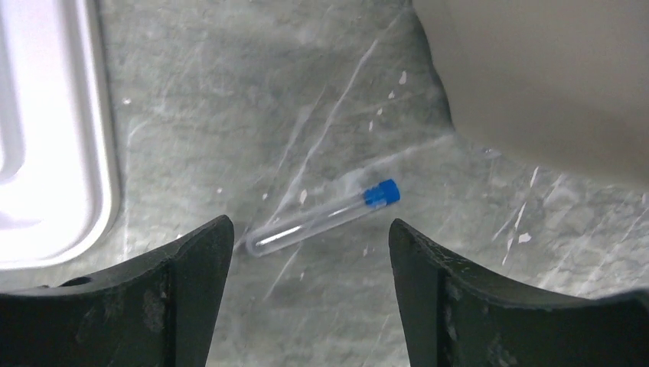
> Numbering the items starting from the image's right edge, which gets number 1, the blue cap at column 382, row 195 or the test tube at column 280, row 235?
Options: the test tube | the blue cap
the blue cap
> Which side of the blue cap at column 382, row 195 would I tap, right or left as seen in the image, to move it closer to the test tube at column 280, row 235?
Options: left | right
right
